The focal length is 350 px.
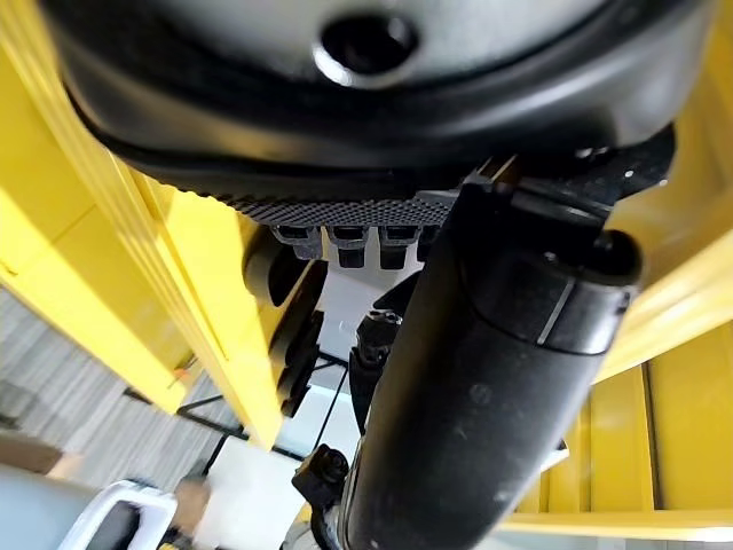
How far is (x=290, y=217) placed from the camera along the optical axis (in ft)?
0.317

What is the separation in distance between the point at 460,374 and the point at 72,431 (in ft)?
4.814

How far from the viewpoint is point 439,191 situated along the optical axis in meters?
0.073

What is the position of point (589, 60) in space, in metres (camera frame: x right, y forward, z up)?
(0.025, 0.042, 0.028)

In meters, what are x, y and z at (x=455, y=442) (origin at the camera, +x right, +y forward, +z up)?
(0.015, 0.071, -0.032)

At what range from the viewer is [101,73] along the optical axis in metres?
0.050

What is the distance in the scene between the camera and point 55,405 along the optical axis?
972 mm

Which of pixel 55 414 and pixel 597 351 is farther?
pixel 55 414

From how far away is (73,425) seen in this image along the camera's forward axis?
1.071 metres

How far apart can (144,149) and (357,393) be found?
188mm

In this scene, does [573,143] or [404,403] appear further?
[404,403]

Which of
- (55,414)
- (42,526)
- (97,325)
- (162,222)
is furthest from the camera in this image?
(55,414)

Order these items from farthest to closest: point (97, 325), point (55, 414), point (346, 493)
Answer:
point (55, 414) → point (97, 325) → point (346, 493)

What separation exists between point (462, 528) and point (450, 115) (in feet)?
0.281

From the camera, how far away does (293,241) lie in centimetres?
11.6

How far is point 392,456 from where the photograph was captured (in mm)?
80

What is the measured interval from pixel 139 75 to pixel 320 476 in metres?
0.253

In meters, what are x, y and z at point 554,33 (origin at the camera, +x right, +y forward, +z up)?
(0.021, 0.041, 0.031)

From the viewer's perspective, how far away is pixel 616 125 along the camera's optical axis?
0.160 feet

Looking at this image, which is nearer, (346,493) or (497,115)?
(497,115)

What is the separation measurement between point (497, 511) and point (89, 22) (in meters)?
0.112

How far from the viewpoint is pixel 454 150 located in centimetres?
5.4

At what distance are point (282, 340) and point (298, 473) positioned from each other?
546 mm
